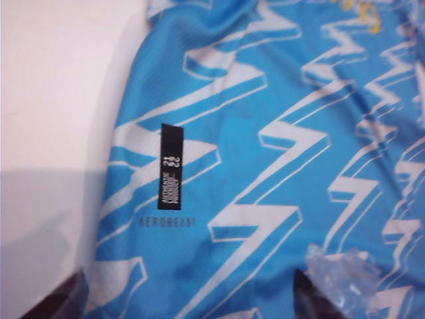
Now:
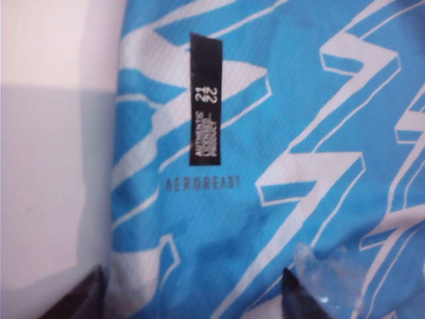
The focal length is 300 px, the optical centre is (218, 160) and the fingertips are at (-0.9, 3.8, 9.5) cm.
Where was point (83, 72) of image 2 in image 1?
[89, 150]
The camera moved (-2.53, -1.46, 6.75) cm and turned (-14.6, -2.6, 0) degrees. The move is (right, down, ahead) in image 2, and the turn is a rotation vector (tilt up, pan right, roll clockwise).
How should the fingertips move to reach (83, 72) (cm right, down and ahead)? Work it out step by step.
In image 1: (89, 150)
Lens distortion: too large to triangulate
Estimated depth: about 9.7 cm
Right of the camera = (x - centre x) * depth / focal length = (83 - 218) * 9.7 / 300 = -4.4 cm
Down from the camera = (y - centre y) * depth / focal length = (72 - 160) * 9.7 / 300 = -2.8 cm
Offset = (right, down, depth) - fingertips = (-4.4, -2.8, 9.7) - (-0.9, 3.8, 9.5) = (-3.5, -6.6, 0.2) cm
Between the fingers? no
